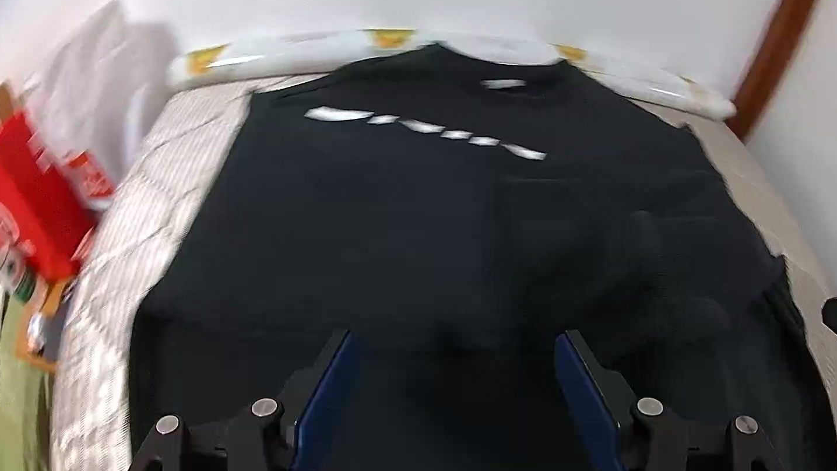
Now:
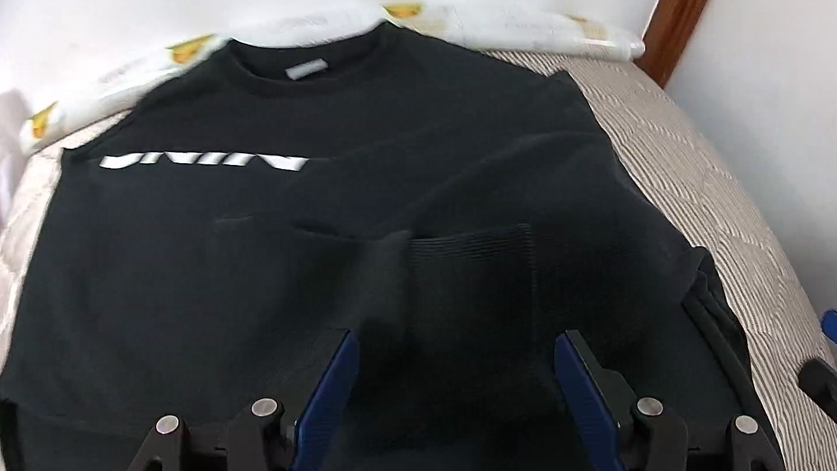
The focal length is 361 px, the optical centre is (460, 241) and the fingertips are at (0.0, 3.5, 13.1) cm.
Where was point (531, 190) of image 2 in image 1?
[671, 211]
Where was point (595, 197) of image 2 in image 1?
[713, 217]
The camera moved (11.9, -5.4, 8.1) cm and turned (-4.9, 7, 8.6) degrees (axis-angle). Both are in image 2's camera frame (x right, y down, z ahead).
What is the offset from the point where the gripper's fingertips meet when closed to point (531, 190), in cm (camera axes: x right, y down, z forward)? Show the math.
Same point in image 1: (671, 211)
Lens distortion: too large to triangulate
Depth by eye: about 21.3 cm
Right of the camera = (x - centre x) * depth / focal length = (531 - 460) * 21.3 / 361 = 4.2 cm
Down from the camera = (y - centre y) * depth / focal length = (190 - 241) * 21.3 / 361 = -3.0 cm
From the fingertips = (right, down, depth) - fingertips = (4.2, -3.0, 21.3) - (0.0, 3.5, 13.1) = (4.2, -6.5, 8.2) cm
Between the fingers? no
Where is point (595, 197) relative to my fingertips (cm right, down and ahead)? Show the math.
Same point in image 1: (713, 217)
Lens distortion: too large to triangulate
Depth by eye: about 21.3 cm
Right of the camera: about 8.5 cm
Down from the camera: about -2.7 cm
From the fingertips = (right, down, depth) - fingertips = (8.5, -2.7, 21.3) - (0.0, 3.5, 13.1) = (8.5, -6.2, 8.2) cm
Between the fingers? no
